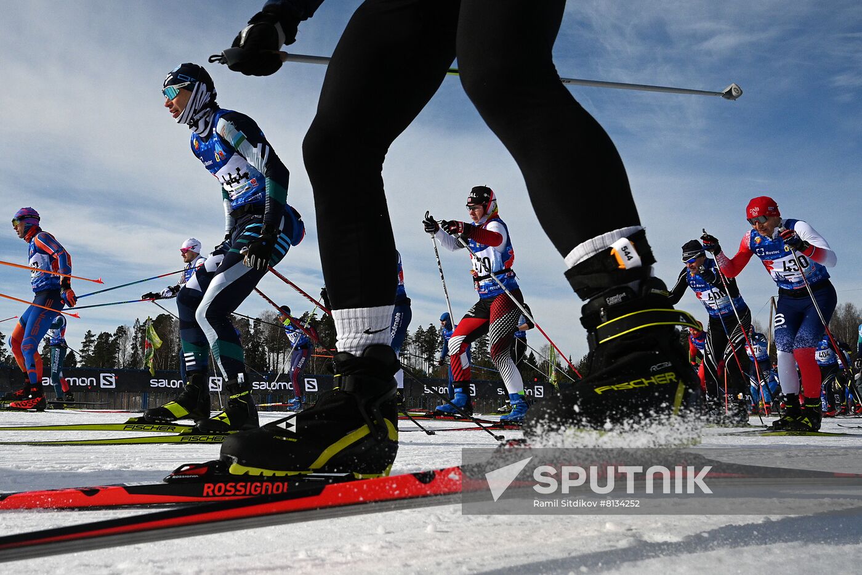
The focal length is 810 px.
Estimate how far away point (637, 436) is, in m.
0.93
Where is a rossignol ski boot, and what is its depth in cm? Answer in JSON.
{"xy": [330, 426], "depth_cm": 123.8}
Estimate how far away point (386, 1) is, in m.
1.38
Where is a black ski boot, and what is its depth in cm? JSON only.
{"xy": [624, 348], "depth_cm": 97.2}
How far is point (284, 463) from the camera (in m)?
1.20
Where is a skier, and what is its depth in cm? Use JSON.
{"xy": [239, 244], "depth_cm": 326.0}
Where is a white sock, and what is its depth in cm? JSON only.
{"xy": [597, 244], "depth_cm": 102.1}
